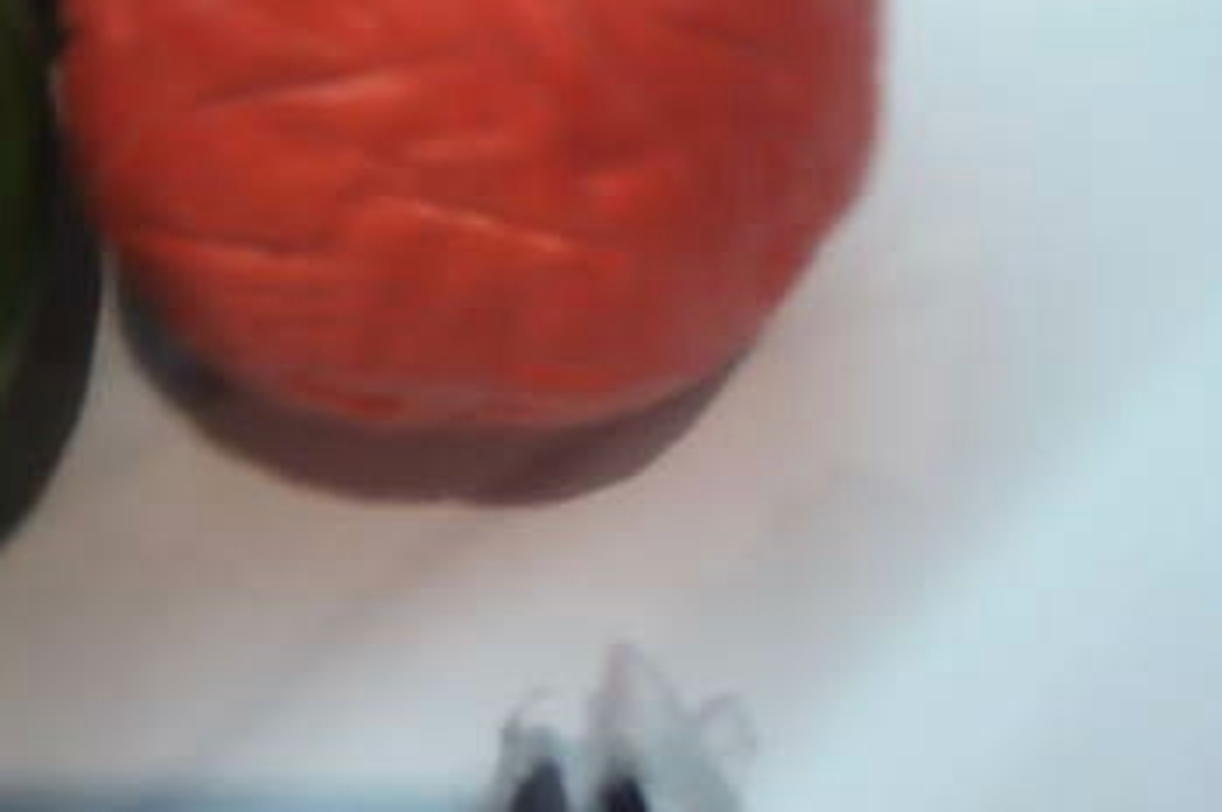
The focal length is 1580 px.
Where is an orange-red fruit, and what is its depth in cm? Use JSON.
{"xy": [470, 12], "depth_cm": 11.2}
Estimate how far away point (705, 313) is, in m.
0.131
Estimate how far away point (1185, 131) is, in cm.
20.3
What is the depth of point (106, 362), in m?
0.164
